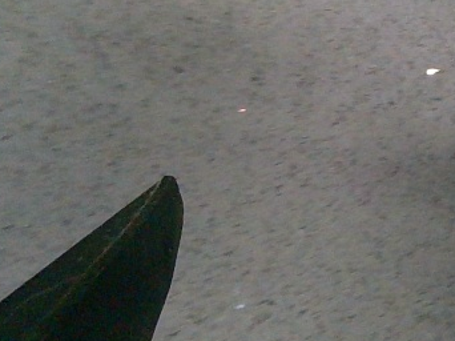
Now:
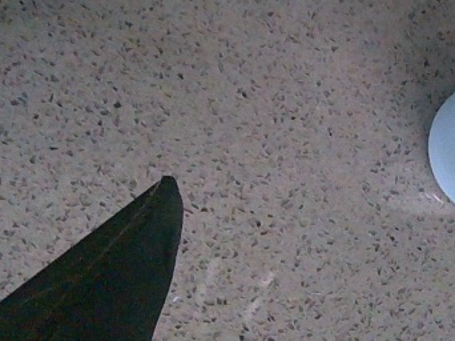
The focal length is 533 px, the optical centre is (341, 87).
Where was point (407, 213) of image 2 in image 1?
out of view
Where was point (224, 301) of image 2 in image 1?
[441, 96]
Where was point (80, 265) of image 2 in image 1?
on the gripper
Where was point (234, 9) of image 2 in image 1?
out of view
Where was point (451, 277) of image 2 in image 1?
out of view
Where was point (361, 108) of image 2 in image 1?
out of view
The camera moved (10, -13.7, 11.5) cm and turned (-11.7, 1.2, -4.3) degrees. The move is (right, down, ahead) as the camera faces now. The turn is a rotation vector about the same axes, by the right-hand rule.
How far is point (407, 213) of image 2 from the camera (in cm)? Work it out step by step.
Same point in image 1: out of view, so can't triangulate
Depth by eye ~ 22.2 cm
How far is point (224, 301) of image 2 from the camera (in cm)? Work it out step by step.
Same point in image 1: (441, 96)
Lens distortion: small
Corrected for the turn = (441, 96) rotated by (11.7, -1.2, 4.3) degrees = (434, -7)
Parallax in y = -7 - 301 = -308 px
Pixels from centre = -7 - 87 = -94 px
Depth = (focal length * move down - pixels from centre * move ahead) / parallax = (533 * (-13.7) - (-94) * 11.5) / (-308) = (-7302.1 - (-1081)) / (-308) = -6221.1 / (-308) = 20.2 cm
